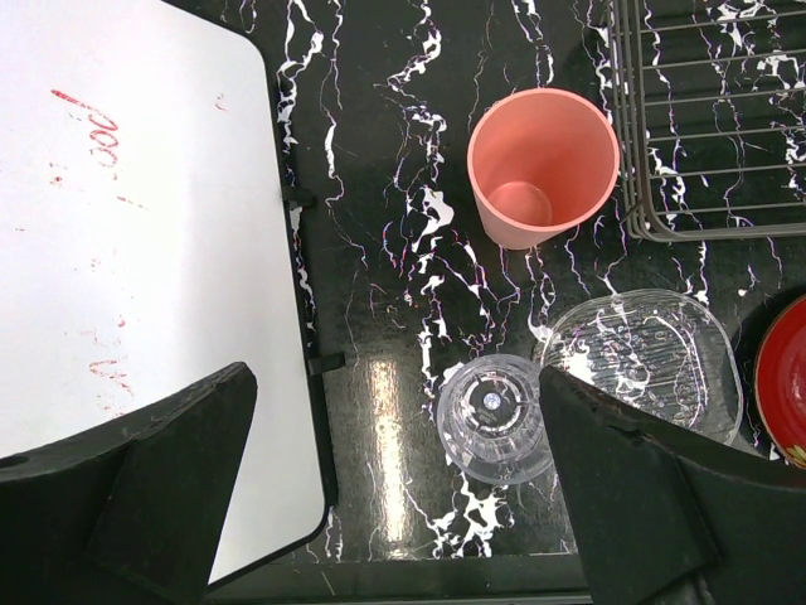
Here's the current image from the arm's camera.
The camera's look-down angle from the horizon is 82°.
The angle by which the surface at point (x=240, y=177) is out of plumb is 32°.
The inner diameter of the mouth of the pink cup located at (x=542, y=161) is 81 mm.
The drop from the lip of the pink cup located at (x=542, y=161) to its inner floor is 126 mm.
